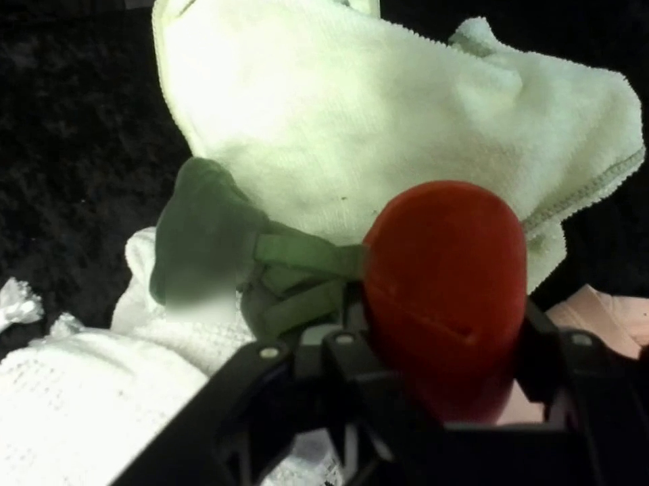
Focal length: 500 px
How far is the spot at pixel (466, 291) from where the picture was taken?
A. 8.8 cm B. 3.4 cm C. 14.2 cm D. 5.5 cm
C
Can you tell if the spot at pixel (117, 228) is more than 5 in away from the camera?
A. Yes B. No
A
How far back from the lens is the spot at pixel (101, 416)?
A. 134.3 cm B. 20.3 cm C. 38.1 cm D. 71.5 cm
B
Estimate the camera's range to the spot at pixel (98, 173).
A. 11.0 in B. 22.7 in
A
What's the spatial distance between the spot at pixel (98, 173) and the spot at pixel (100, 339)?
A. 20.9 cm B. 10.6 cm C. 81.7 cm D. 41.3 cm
B
